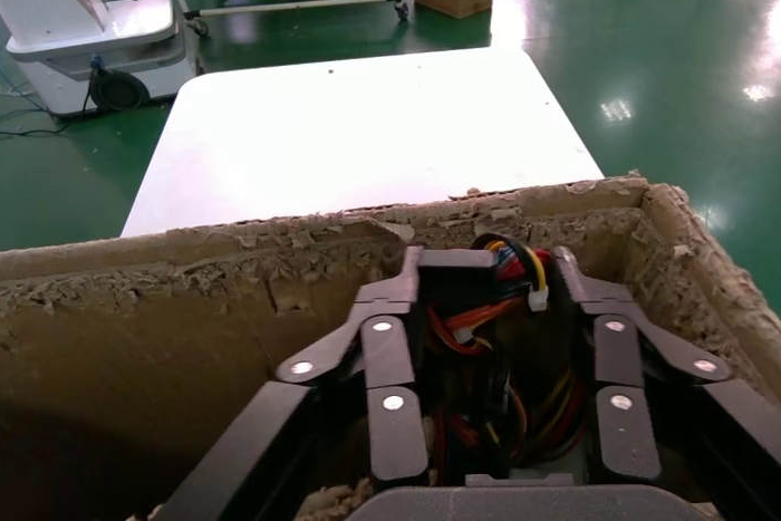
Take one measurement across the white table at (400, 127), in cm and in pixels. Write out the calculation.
Real size ≈ 56.9 cm
Opposite edges: (152, 157), (562, 109)
Size in pixels = √((562 - 152)² + (157 - 109)²) = 413 px
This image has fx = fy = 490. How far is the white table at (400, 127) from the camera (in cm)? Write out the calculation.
Depth = focal length · real size / size in pixels = 490 · 56.9 / 413 = 67.5 cm
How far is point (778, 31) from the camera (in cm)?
246.9
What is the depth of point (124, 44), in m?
1.85
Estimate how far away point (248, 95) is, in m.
0.75
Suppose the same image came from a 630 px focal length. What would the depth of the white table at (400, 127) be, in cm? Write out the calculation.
Depth = focal length · real size / size in pixels = 630 · 56.9 / 413 = 86.8 cm
